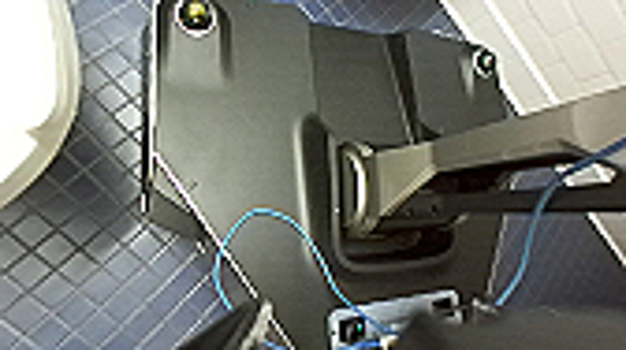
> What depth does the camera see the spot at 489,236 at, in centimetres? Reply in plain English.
The depth of the spot at 489,236 is 56.1 cm.
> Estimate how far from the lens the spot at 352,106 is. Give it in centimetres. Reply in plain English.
The camera sees the spot at 352,106 at a depth of 56.3 cm.
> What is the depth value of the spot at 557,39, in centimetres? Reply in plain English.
In this image, the depth of the spot at 557,39 is roughly 91.9 cm.
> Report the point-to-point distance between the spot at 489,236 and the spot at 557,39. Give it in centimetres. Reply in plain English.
From the spot at 489,236 to the spot at 557,39 it is 71.8 cm.
